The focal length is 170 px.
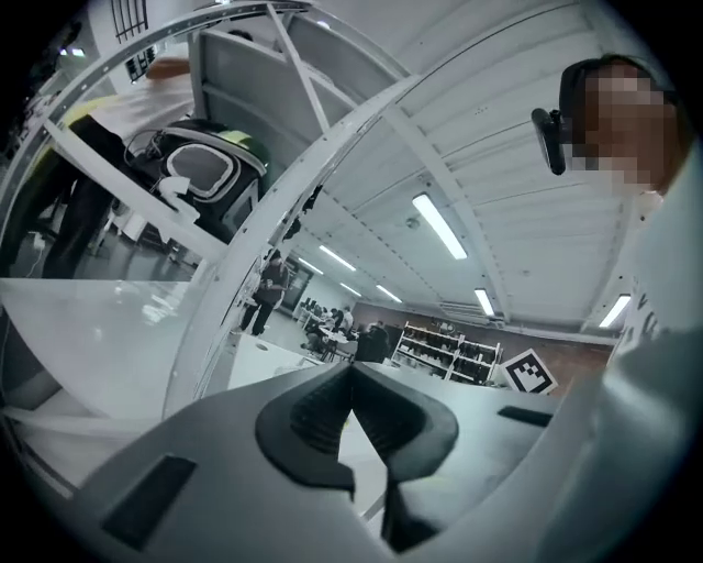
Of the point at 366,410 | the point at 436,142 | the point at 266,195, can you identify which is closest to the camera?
the point at 366,410

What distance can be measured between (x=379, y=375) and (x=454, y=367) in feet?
15.498

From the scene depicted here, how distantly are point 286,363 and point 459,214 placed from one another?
221.8 cm

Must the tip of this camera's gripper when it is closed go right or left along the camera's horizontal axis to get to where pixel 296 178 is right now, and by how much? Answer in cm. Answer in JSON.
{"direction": "left", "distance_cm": 7.4}

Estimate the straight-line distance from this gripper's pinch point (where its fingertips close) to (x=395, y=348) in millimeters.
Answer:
4972

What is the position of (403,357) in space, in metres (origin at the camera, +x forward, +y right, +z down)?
(4.442, 1.593, 2.233)

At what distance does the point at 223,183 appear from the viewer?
0.860ft

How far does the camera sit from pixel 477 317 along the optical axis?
144.14 inches

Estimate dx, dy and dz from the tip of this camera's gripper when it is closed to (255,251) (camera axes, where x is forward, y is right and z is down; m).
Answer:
(0.051, -0.107, -0.085)

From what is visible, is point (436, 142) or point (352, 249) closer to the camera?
point (436, 142)

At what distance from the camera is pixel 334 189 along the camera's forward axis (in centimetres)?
264.9

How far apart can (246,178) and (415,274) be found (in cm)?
406.7

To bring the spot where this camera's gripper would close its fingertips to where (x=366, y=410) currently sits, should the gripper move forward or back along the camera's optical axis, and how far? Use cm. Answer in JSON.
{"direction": "back", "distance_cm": 2.4}

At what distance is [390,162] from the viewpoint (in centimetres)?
174.7

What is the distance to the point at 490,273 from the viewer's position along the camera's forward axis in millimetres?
2256

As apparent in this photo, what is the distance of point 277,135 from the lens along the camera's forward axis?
1.398 feet

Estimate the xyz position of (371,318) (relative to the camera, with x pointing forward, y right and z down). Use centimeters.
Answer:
(493.4, 69.6, 112.8)

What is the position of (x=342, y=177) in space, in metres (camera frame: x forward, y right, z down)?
(2.320, -0.103, -1.607)

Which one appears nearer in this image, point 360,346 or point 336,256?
point 360,346

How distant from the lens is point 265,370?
45.8 centimetres

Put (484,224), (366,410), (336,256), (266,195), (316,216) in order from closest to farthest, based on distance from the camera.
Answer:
(366,410)
(266,195)
(484,224)
(316,216)
(336,256)

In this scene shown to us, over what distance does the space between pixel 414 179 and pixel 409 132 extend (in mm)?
663

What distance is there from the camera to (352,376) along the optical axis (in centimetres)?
9.8

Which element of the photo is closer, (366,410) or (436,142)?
(366,410)

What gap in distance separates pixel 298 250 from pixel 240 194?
4423 mm

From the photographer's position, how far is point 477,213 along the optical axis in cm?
175.0

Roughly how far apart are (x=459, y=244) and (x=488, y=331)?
3.188m
